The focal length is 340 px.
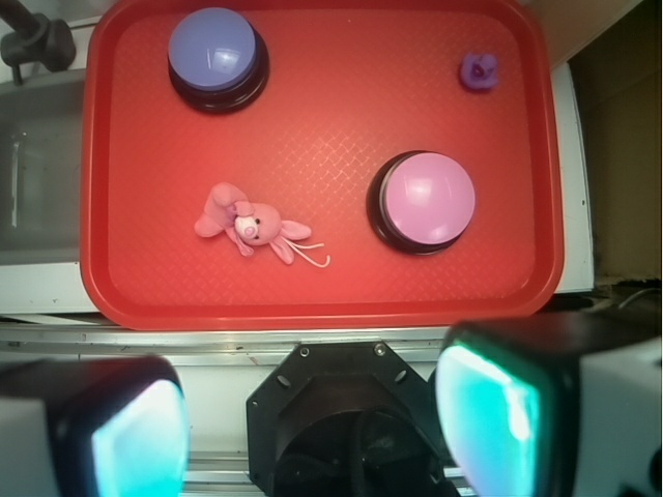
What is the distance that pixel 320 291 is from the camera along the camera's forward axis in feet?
0.935

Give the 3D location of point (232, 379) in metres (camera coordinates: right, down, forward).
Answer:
(-0.067, 0.103, 0.277)

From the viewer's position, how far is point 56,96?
0.294 metres

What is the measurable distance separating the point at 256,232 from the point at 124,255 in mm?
122

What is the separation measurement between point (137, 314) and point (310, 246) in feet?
0.489

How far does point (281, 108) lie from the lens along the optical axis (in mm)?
295

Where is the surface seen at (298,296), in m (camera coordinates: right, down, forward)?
(-0.013, 0.036, 0.284)

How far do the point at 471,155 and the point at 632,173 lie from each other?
14.3 cm

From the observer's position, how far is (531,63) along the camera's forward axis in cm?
29.3

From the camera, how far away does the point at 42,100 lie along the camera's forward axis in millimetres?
294

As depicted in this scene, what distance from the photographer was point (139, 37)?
0.294 metres

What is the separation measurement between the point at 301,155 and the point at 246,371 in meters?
0.186

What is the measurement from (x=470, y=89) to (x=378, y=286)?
196 millimetres

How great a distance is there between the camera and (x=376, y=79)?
0.981ft

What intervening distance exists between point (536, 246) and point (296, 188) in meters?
0.216

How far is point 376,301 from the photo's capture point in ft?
0.939

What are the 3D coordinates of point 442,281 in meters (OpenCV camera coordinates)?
(0.109, 0.023, 0.289)

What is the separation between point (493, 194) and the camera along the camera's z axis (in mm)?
294
